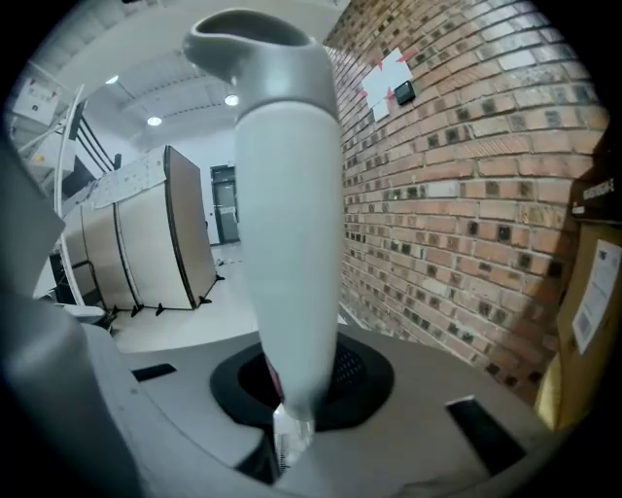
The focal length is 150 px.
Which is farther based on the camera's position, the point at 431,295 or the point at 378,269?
the point at 378,269

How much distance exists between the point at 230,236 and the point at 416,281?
20.612 ft

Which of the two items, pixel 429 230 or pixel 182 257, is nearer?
pixel 429 230

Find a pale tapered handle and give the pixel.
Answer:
[287,214]

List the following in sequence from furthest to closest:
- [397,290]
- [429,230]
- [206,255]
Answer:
[206,255]
[397,290]
[429,230]

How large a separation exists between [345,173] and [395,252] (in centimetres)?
61.7

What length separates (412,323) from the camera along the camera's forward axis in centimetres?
55.5

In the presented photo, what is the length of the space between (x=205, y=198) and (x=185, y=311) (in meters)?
5.16

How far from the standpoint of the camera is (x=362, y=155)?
28.71 inches

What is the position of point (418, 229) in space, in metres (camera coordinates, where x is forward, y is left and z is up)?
(0.504, -0.451, 0.073)

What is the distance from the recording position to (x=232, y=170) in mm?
5252

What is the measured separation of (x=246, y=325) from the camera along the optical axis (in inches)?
46.95

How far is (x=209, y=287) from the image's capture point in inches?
72.43

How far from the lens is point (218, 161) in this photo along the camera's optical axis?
4.91 meters

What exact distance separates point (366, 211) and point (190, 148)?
707.5cm

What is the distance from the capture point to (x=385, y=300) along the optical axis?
2.395 ft

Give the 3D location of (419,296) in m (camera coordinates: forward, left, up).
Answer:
(0.523, -0.487, -0.212)

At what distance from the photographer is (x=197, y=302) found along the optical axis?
1426mm
